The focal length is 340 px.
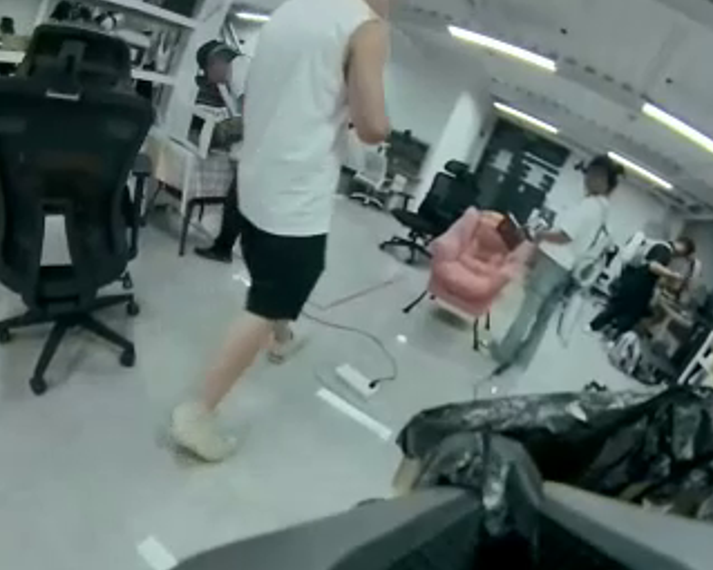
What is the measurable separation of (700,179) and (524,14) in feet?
10.986

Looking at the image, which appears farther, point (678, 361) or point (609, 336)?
point (609, 336)

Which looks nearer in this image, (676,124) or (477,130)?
(676,124)

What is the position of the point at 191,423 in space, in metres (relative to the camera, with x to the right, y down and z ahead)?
(-0.592, 0.449, 1.155)

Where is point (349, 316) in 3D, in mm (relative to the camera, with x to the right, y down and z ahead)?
(-47, 203, 2293)

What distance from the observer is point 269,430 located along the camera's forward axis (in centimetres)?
131.9

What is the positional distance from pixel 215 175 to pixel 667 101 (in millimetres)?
4382

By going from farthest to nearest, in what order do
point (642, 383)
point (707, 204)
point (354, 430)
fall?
point (707, 204), point (642, 383), point (354, 430)

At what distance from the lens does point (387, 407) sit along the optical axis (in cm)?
157.3

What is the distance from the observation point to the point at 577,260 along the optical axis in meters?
1.770

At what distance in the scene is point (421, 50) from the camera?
483.1cm

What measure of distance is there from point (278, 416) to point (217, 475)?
352 mm

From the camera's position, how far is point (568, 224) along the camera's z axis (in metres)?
1.765

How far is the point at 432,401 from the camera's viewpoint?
1.682 meters

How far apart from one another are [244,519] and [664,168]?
5673 mm

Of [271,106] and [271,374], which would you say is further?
[271,374]

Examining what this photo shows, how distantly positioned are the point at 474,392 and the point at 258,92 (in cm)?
175.8

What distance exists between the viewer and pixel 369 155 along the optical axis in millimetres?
5524

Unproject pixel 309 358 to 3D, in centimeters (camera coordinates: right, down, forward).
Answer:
(-24.8, 37.1, 178.6)

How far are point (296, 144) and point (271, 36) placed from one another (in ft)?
1.115

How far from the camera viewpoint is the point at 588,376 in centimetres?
239.6

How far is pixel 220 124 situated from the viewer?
2126 millimetres

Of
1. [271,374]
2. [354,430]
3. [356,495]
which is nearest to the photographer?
[356,495]
